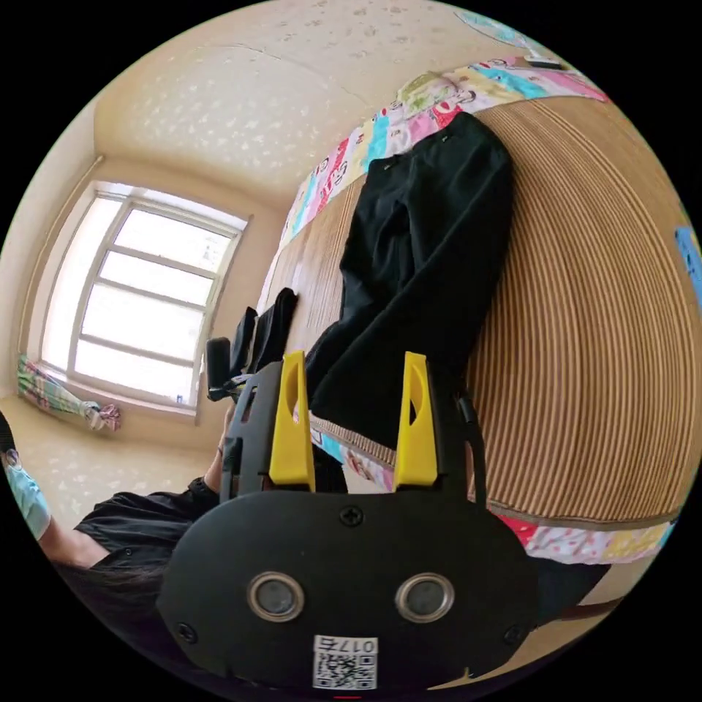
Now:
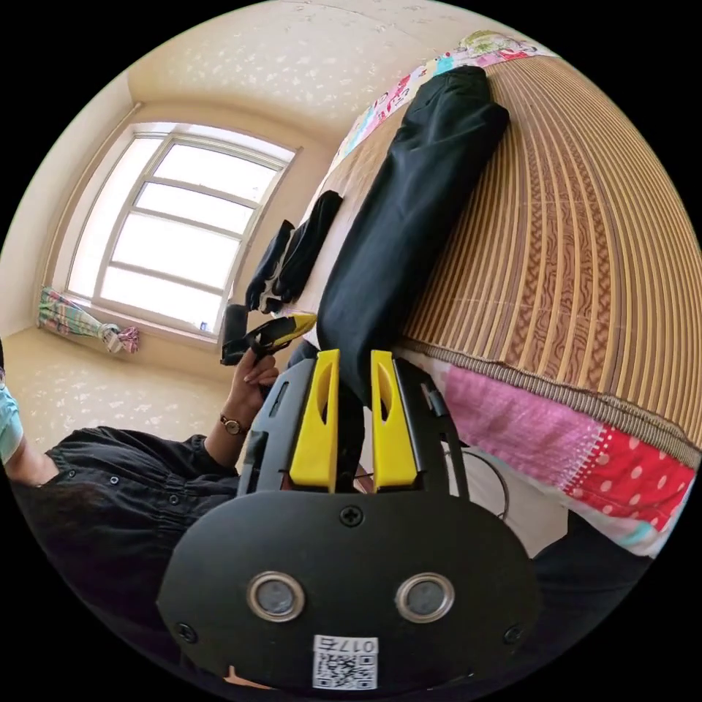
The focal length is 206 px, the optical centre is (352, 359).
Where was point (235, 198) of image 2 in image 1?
[194, 269]
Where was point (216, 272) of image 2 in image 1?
[184, 344]
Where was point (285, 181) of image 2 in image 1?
[240, 251]
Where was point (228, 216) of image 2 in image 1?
[189, 288]
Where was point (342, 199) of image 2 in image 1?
[297, 297]
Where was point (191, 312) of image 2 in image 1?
[165, 386]
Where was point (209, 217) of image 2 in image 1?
[172, 290]
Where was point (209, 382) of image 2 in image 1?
[194, 453]
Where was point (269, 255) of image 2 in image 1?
[240, 344]
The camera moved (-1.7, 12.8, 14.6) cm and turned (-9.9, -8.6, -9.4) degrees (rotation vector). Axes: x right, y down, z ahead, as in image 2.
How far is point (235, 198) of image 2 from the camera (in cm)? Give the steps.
In image 1: (194, 269)
Lens distortion: too large to triangulate
Estimated depth ≈ 125.6 cm
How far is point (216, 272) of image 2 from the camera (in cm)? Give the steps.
In image 1: (184, 344)
Lens distortion: too large to triangulate
Estimated depth ≈ 141.5 cm
